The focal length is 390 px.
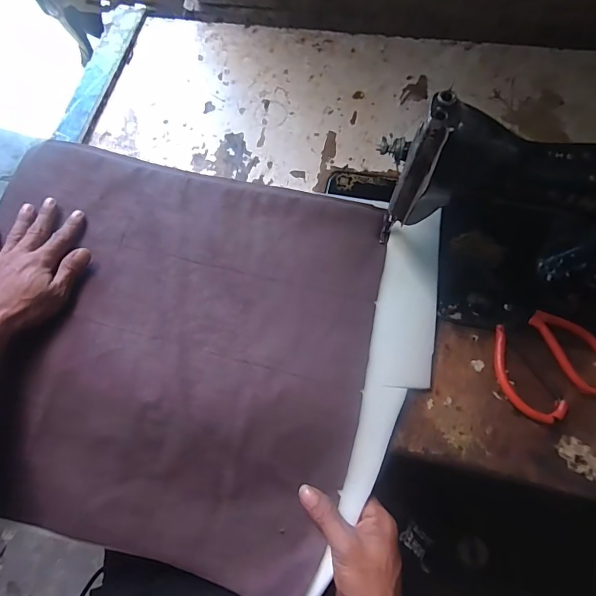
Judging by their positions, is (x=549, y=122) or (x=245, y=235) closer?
(x=245, y=235)

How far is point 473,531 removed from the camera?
3.389 ft

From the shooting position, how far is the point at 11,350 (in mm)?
388

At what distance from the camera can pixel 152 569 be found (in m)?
0.45

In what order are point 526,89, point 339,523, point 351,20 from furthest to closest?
point 351,20
point 526,89
point 339,523

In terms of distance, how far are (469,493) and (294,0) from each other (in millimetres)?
1162

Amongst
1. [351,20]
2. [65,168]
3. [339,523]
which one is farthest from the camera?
[351,20]

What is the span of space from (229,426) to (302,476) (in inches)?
3.51

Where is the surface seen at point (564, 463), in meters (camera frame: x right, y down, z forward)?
(0.258, 0.163, 0.405)

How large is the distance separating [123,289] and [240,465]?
24.0 centimetres

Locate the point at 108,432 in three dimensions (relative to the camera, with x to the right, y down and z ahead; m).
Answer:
(-0.204, 0.145, 0.403)

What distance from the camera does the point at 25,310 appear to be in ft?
1.31

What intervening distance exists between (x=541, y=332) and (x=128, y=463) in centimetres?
46.2

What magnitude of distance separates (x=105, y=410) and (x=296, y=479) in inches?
8.46

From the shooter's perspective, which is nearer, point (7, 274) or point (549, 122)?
point (7, 274)

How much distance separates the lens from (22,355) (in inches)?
15.66

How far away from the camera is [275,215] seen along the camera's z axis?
0.49m

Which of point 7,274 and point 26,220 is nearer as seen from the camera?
point 7,274

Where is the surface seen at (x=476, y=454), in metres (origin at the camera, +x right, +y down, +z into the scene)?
(0.176, 0.157, 0.406)

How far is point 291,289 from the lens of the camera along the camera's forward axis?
1.493 ft

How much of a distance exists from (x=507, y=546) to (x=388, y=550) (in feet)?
2.89

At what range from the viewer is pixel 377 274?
1.517ft

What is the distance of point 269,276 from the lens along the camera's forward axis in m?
0.46
